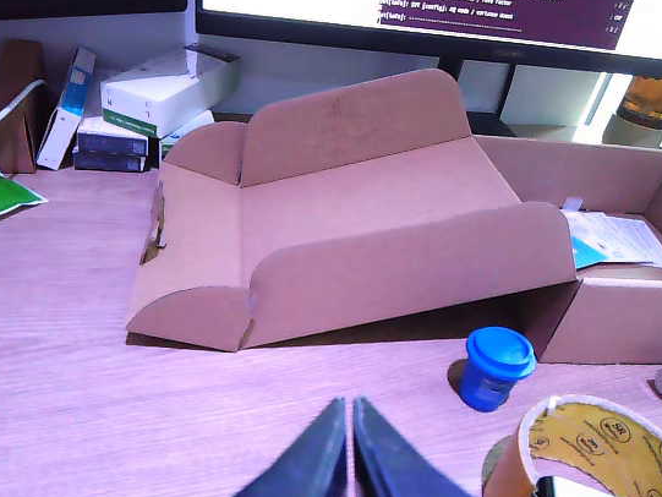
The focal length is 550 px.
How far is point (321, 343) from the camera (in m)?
0.35
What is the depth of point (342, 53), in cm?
57.9
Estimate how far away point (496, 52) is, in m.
0.48
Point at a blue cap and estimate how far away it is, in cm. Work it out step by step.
Position in the image: (497, 366)
Opposite edges: (466, 341), (533, 364)
Apparent size = √((533 - 466)² + (364 - 341)²) = 71 px
Real size ≈ 3.7 cm
Distance = focal length × real size / apparent size = 550 × 3.7 / 71 = 28.7 cm
